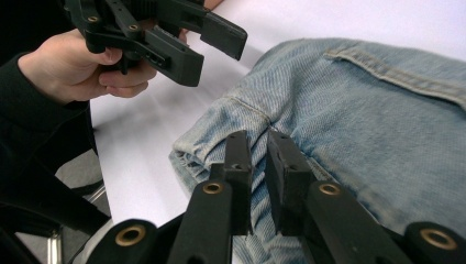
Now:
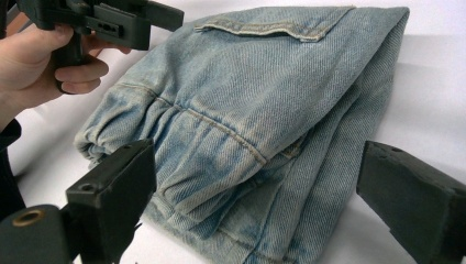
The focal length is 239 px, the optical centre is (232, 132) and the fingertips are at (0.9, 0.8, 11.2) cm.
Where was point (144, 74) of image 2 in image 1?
[262, 94]
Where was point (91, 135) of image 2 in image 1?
[201, 153]
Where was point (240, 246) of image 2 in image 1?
out of view
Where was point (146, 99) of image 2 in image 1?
[261, 127]
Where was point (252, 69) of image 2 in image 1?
[398, 136]
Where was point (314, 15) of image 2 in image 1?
out of view
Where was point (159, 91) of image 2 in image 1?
[275, 120]
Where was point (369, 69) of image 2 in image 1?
out of view
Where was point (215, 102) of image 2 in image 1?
[346, 162]
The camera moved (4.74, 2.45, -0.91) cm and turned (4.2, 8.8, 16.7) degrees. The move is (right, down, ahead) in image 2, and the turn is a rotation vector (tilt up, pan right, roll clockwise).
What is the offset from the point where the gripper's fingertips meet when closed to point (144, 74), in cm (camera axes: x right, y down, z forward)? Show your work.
Match in image 1: (262, 94)
Lens distortion: small
Without the rotation = (262, 94) rotated by (-4.2, -8.8, -16.7) degrees = (216, 110)
Parallax in x = 216 - 144 = 72 px
Pixels from centre = 216 - 232 = -16 px
Depth = (focal length * move right - pixels from centre * move ahead) / parallax = (239 * 4.74 - (-16) * (-0.91)) / 72 = (1132.86 - 14.56) / 72 = 1118.3 / 72 = 15.5 cm
Right of the camera = (x - centre x) * depth / focal length = (144 - 232) * 15.5 / 239 = -5.7 cm
Down from the camera = (y - centre y) * depth / focal length = (74 - 132) * 15.5 / 239 = -3.8 cm
From the fingertips = (right, down, depth) - fingertips = (-5.7, -3.8, 15.5) - (0.9, 0.8, 11.2) = (-6.6, -4.6, 4.3) cm
Between the fingers? no
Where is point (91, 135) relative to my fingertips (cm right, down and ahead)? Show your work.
Match in image 1: (201, 153)
Lens distortion: small
Without the rotation = (201, 153) rotated by (-4.2, -8.8, -16.7) degrees = (173, 185)
Parallax in x = 173 - 91 = 82 px
Pixels from centre = 173 - 232 = -59 px
Depth = (focal length * move right - pixels from centre * move ahead) / parallax = (239 * 4.74 - (-59) * (-0.91)) / 82 = (1132.86 - 53.69) / 82 = 1079.17 / 82 = 13.2 cm
Right of the camera = (x - centre x) * depth / focal length = (91 - 232) * 13.2 / 239 = -7.8 cm
Down from the camera = (y - centre y) * depth / focal length = (135 - 132) * 13.2 / 239 = 0.2 cm
From the fingertips = (right, down, depth) - fingertips = (-7.8, 0.2, 13.2) - (0.9, 0.8, 11.2) = (-8.7, -0.6, 2.0) cm
Between the fingers? no
